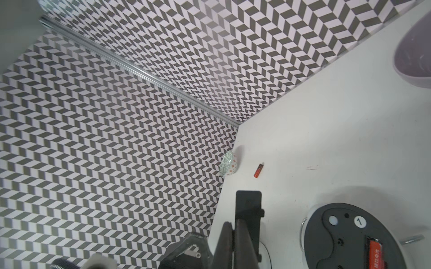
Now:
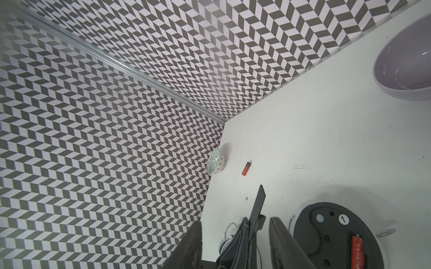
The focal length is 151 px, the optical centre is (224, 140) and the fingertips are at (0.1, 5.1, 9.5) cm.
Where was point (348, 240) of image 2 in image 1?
[365, 245]
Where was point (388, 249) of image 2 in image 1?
[415, 258]
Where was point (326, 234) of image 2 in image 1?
[340, 238]
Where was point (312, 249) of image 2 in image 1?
[325, 253]
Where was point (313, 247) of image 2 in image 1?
[326, 251]
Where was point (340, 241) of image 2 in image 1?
[356, 245]
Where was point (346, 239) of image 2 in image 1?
[363, 244]
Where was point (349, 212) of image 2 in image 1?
[366, 214]
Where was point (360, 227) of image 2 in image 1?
[380, 231]
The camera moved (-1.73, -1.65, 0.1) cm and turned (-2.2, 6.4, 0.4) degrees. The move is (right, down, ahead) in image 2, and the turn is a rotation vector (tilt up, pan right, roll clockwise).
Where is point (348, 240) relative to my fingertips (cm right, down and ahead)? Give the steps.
Same point in image 1: (365, 245)
Lens distortion: small
Corrected for the turn = (365, 245) rotated by (2.2, -6.4, -0.4) degrees = (334, 227)
Disparity in x = 334 - 348 = -14 px
Pixels from centre = 334 - 224 = 110 px
Depth = (focal length · move right - pixels from centre · move ahead) / disparity = (151 · (-1.73) - 110 · 0.1) / (-14) = (-261.23 - 11) / (-14) = -272.23 / (-14) = 19.4 cm
Right of the camera ≈ 16.0 cm
Down from the camera ≈ 12.1 cm
From the fingertips = (right, down, depth) - fingertips = (16.0, 12.1, 19.4) - (0.1, 5.1, 9.5) = (15.9, 7.0, 9.9) cm
Between the fingers? no
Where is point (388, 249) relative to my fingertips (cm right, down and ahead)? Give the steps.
Same point in image 1: (415, 258)
Lens distortion: small, but non-square pixels can throw off triangulation
Depth ≈ 20.2 cm
Right of the camera ≈ 22.1 cm
Down from the camera ≈ 13.8 cm
From the fingertips = (right, down, depth) - fingertips = (22.1, 13.8, 20.2) - (0.1, 5.1, 9.5) = (22.0, 8.7, 10.7) cm
Between the fingers? no
